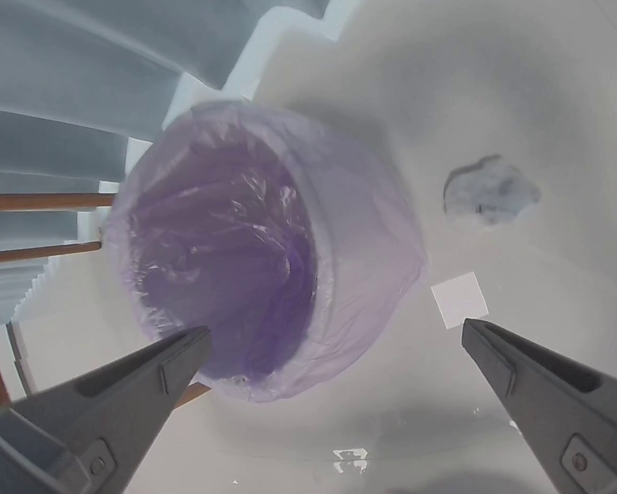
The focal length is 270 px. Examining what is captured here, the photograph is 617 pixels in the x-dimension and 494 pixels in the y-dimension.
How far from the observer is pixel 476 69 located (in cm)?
28.2

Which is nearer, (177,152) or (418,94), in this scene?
(177,152)

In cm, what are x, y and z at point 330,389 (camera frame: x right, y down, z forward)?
(3.3, 24.6, 45.0)

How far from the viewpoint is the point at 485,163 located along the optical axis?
0.297 metres

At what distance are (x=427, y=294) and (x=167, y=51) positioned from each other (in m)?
0.509

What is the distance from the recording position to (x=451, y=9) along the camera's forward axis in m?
0.275

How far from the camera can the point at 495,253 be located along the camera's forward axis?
0.312 metres

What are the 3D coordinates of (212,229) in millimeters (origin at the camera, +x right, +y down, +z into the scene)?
(-109, -17, 302)

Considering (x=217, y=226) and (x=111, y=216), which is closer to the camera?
(x=111, y=216)

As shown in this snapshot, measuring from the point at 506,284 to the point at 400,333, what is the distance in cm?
16.5

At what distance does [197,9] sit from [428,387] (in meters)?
0.661

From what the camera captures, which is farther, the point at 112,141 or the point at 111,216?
the point at 112,141

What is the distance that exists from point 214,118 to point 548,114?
0.405 meters

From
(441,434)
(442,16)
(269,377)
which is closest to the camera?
(269,377)

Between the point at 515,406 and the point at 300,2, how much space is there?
19.30 inches

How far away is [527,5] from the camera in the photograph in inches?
8.68

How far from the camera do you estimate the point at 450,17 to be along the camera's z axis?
279 millimetres

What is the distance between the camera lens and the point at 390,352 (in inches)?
15.53

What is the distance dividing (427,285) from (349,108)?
28.5 centimetres

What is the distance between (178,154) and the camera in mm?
204

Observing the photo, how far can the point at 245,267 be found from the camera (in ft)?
1.026

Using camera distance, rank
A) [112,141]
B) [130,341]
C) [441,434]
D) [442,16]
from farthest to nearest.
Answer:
[130,341]
[112,141]
[441,434]
[442,16]

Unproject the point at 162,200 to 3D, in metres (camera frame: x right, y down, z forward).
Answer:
(-0.144, -0.041, 0.251)
